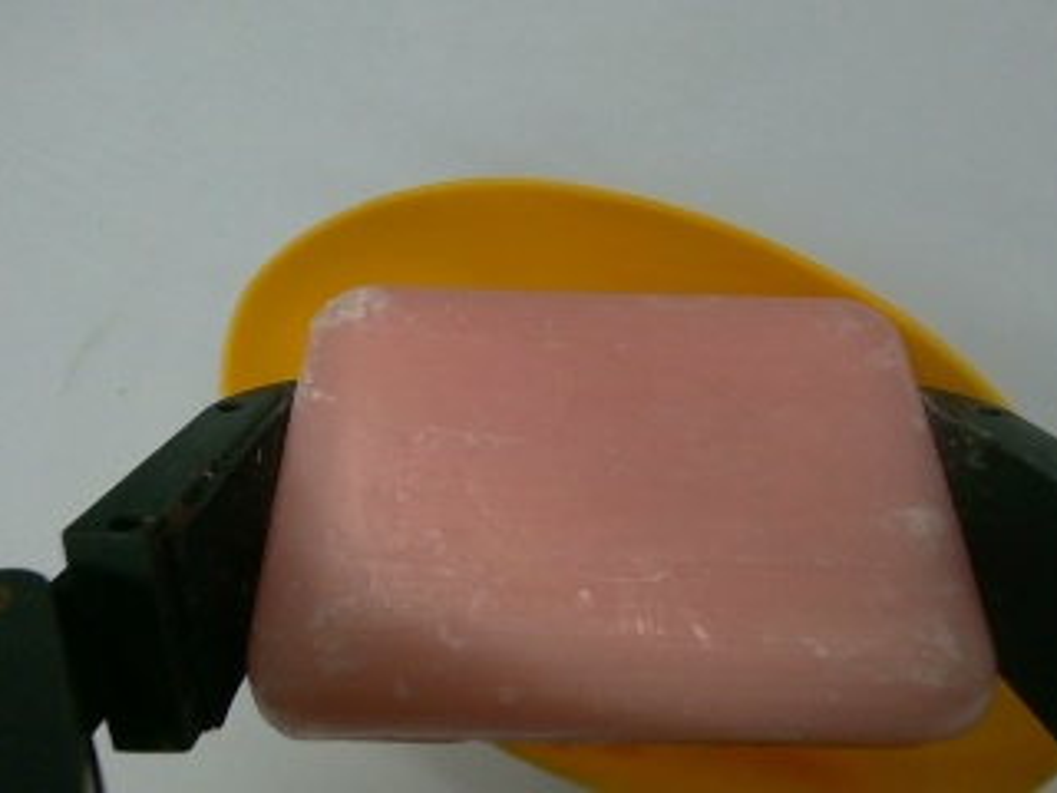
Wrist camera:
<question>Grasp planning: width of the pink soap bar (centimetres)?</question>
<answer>approximately 4.8cm</answer>
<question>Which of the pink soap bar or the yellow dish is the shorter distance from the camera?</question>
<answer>the pink soap bar</answer>
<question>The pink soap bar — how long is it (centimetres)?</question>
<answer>approximately 7.2cm</answer>
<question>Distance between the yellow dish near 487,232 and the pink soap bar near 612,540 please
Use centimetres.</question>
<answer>approximately 6.8cm</answer>
